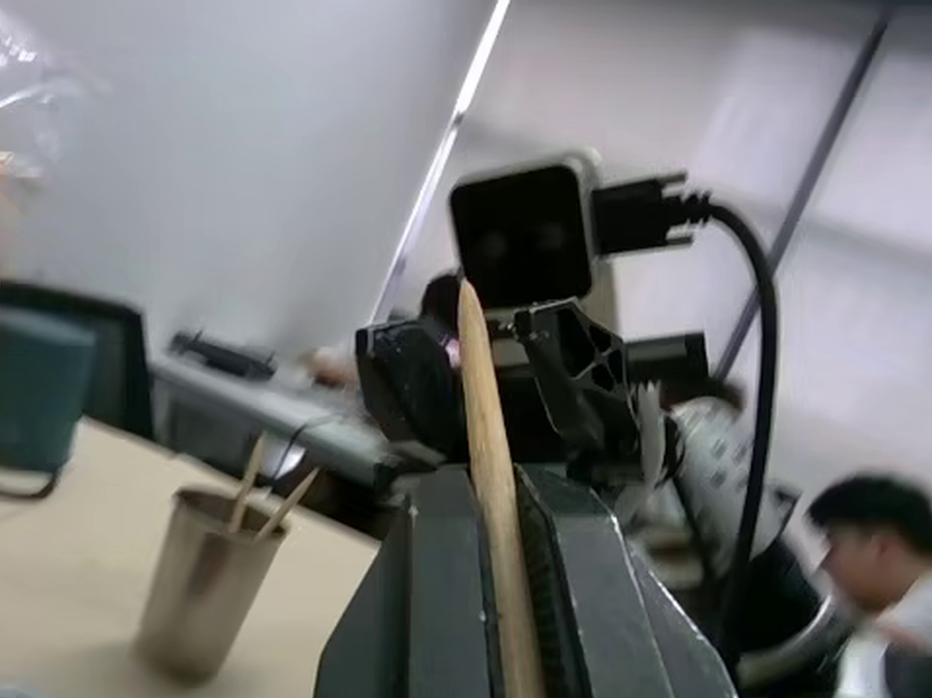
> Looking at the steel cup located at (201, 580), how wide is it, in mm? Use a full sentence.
Side to side, the width of the steel cup located at (201, 580) is about 52 mm.
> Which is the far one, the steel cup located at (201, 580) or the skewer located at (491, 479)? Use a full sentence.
Comparing how far the steel cup located at (201, 580) and the skewer located at (491, 479) are from the camera, the farther is the steel cup.
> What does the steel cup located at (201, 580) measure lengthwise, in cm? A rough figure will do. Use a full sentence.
The longest side of the steel cup located at (201, 580) is approximately 9 cm.
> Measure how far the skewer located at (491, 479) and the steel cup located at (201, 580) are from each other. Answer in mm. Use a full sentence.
From the skewer located at (491, 479) to the steel cup located at (201, 580) it is 330 mm.
